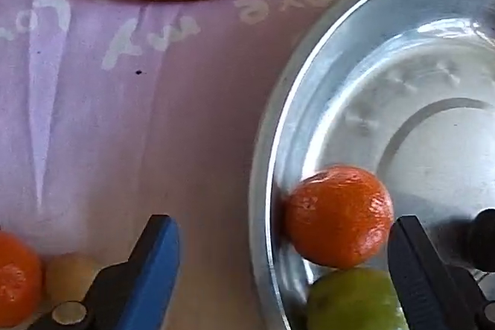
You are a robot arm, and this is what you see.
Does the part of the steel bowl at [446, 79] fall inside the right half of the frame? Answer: Yes
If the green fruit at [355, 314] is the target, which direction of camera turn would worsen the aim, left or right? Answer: Left
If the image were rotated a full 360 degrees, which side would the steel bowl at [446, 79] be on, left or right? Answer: Right
